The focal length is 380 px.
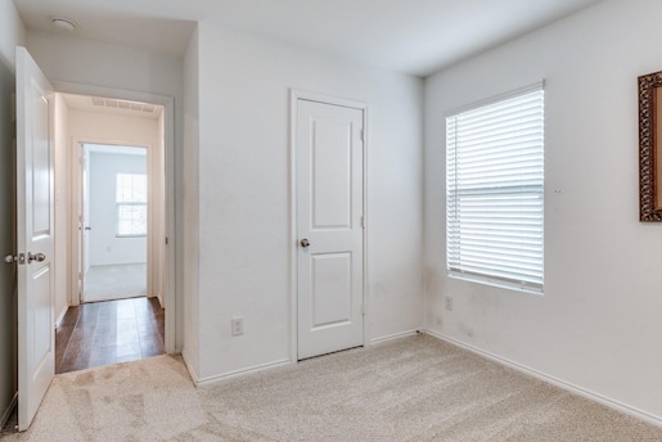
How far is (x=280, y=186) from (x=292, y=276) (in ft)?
2.28

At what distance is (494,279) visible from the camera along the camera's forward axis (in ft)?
9.81

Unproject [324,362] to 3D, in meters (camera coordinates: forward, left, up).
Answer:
(2.97, 0.05, -1.10)

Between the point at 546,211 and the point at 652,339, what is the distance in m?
0.93

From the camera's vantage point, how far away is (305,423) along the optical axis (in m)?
2.13

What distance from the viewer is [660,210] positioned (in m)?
2.02

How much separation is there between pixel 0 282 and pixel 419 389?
2541 millimetres

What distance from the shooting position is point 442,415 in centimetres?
219

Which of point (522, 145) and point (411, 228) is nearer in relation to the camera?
point (522, 145)

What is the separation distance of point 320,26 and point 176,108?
140cm

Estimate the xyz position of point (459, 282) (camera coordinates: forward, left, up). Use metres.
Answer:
(3.27, -1.11, -0.53)

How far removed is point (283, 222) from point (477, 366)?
182 centimetres

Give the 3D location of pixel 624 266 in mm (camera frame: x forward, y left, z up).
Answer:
(2196, -1719, -266)

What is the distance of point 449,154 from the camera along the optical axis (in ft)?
11.1

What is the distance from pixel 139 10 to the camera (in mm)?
2425

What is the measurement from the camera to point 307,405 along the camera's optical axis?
2.33m

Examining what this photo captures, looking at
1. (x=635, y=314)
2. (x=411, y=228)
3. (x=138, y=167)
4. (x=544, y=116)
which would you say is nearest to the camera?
(x=635, y=314)

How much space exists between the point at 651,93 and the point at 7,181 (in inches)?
145

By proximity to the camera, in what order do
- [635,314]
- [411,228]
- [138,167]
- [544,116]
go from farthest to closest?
1. [138,167]
2. [411,228]
3. [544,116]
4. [635,314]

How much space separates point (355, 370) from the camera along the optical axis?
9.28 ft

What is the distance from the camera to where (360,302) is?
3306 mm

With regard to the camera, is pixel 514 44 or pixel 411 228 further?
pixel 411 228
